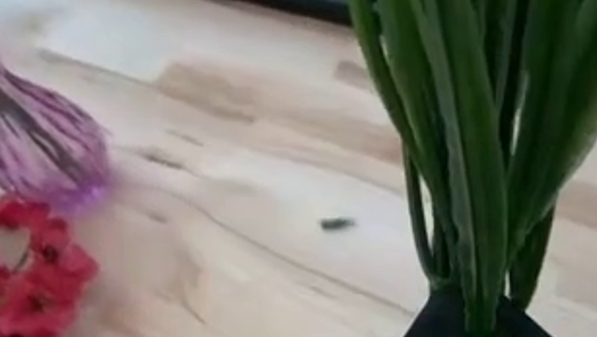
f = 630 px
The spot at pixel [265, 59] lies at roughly 0.45 m from the camera.
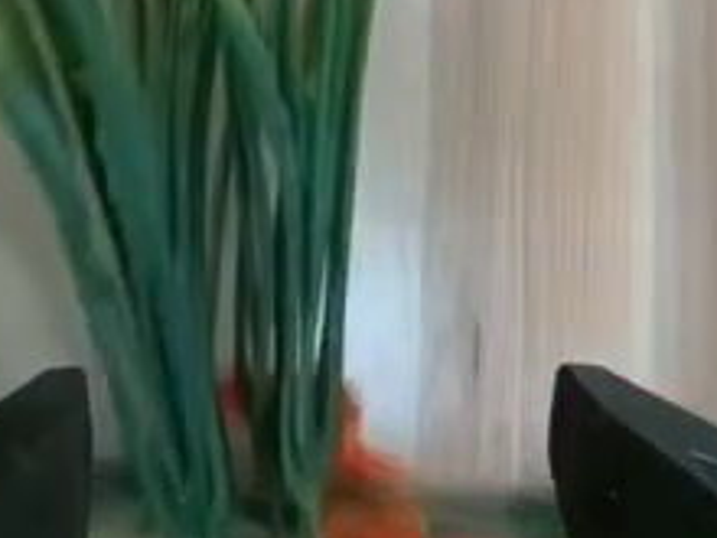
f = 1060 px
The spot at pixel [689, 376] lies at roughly 0.20 m from the camera.
